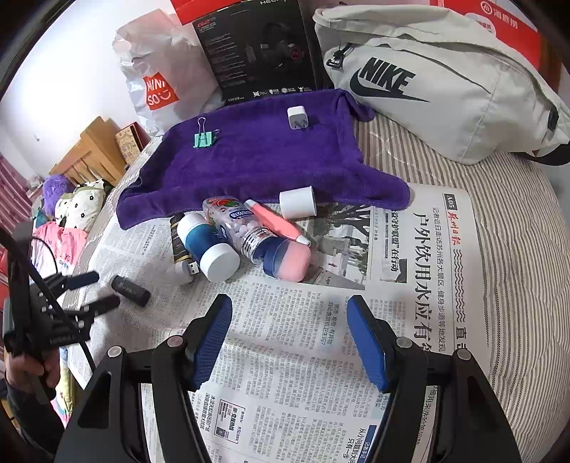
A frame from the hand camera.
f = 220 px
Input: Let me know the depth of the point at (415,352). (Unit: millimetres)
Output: around 66 millimetres
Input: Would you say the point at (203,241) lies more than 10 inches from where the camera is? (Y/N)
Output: N
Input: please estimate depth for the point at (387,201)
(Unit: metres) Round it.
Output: around 0.19 metres
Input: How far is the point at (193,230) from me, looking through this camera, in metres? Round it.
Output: around 0.20 metres
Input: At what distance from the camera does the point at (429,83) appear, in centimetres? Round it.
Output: around 16 centimetres
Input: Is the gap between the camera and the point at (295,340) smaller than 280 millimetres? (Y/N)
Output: Y
